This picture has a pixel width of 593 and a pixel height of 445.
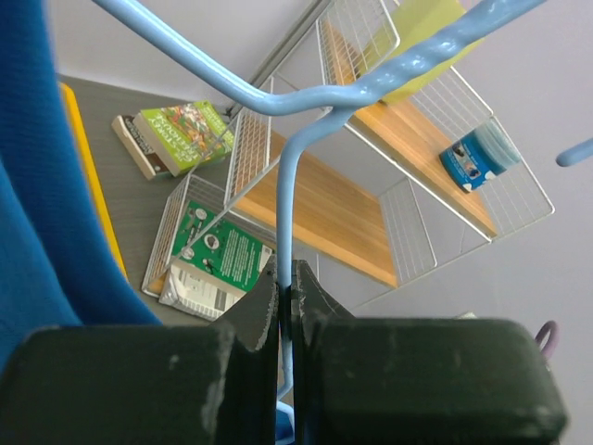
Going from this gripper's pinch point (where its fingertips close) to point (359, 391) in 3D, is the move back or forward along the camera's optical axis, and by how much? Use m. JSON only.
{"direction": "back", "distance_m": 0.118}

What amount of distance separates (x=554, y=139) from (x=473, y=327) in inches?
26.43

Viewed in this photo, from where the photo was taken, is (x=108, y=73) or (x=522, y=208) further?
(x=108, y=73)

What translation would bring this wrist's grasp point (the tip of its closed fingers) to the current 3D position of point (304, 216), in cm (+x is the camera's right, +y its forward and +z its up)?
(1.3, 34.1, 2.9)

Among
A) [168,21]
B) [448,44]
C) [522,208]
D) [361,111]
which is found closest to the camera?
[448,44]

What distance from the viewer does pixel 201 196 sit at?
0.66m

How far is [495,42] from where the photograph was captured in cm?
60.2

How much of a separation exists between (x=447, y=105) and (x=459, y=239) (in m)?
0.24

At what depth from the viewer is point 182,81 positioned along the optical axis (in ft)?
2.67

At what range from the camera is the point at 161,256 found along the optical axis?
0.57 m

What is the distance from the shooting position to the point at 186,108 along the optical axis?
2.498 ft

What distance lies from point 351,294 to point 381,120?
0.52 m

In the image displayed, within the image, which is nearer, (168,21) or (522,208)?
(522,208)

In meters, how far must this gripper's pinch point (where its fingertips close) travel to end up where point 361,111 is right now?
0.24

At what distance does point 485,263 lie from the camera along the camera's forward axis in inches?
25.18

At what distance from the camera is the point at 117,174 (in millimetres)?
627

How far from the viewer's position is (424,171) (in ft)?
1.28

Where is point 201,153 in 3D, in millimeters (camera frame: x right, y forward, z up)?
(-192, 726, 142)

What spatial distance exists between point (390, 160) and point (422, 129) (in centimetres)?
15.0

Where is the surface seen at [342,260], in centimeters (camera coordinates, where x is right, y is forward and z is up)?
(6.1, 49.5, -4.8)

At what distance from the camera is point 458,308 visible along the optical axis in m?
0.68

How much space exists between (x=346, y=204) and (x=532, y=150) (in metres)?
0.32

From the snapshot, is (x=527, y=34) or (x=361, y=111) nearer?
(x=361, y=111)

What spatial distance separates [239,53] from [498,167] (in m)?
0.63

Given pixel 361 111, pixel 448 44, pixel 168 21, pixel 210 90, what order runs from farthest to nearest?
pixel 210 90
pixel 168 21
pixel 361 111
pixel 448 44

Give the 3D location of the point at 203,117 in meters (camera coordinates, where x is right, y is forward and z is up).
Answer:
(-0.204, 0.788, 0.232)

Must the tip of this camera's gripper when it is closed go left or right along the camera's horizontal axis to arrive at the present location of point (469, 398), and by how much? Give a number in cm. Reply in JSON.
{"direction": "right", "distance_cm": 1.8}
